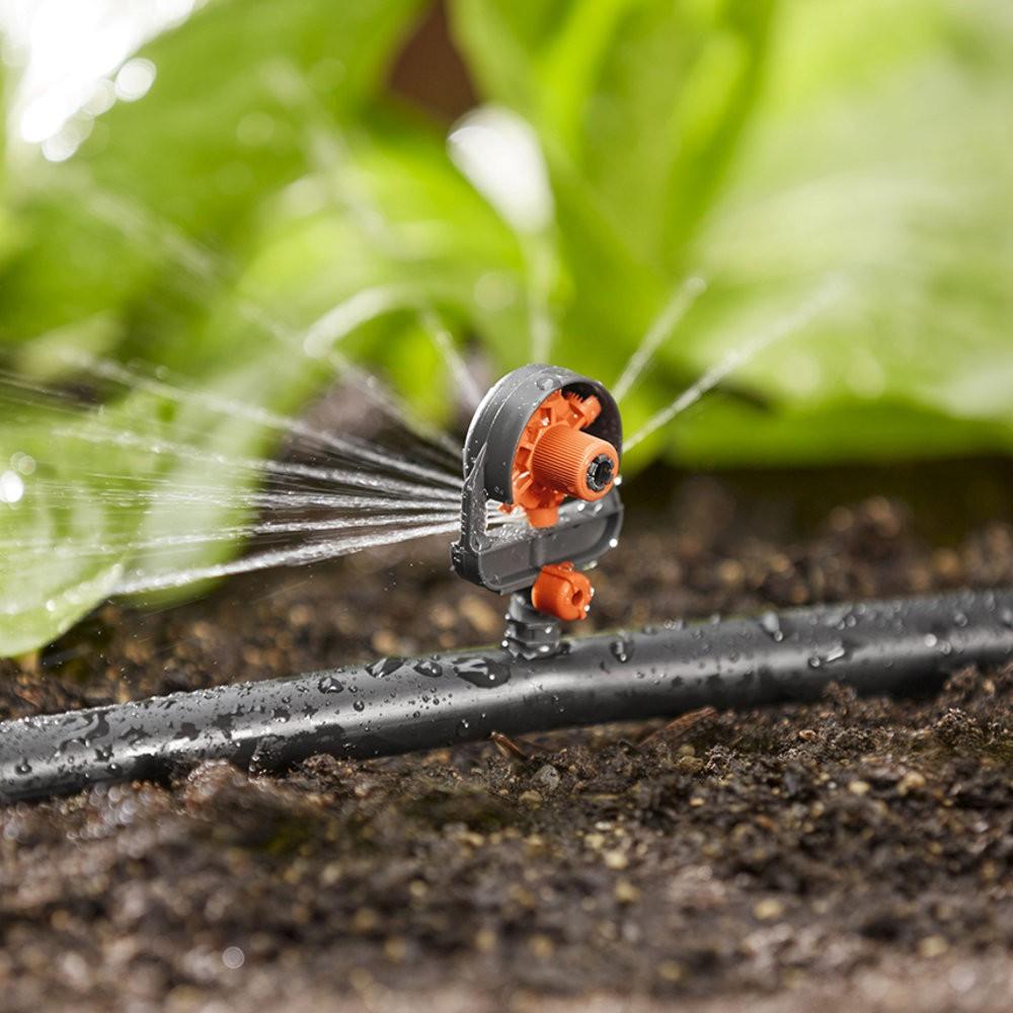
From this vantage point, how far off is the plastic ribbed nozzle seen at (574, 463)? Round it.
0.35 meters.
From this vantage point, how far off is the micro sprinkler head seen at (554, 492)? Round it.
0.36 meters.
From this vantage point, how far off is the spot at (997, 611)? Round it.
0.41 meters.
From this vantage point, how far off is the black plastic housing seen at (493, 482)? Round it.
0.35 meters.
